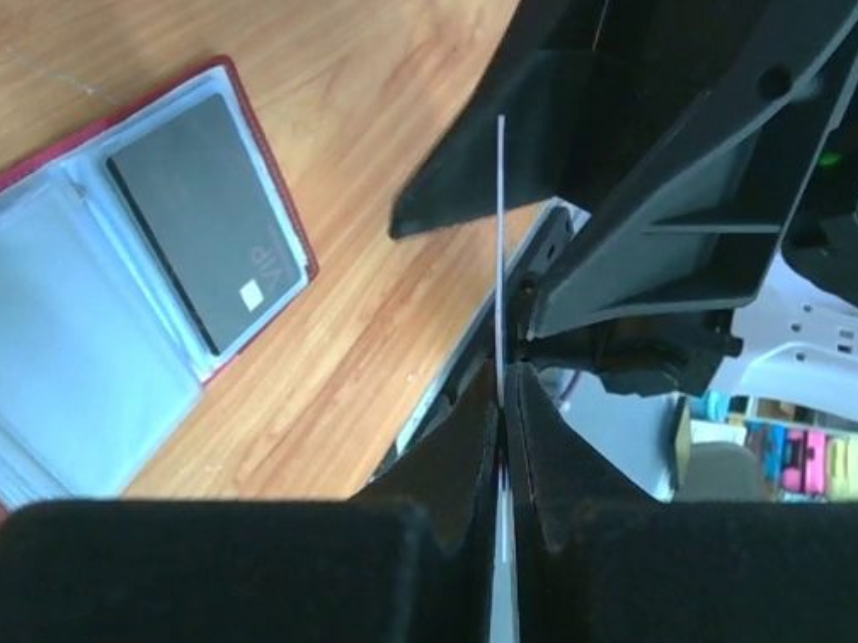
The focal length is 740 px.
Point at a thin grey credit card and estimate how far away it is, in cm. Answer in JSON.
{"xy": [203, 204], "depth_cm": 26.6}
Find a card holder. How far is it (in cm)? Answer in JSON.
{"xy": [7, 332], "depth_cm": 20.6}
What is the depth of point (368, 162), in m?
0.367
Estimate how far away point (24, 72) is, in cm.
21.7
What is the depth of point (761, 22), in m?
0.178
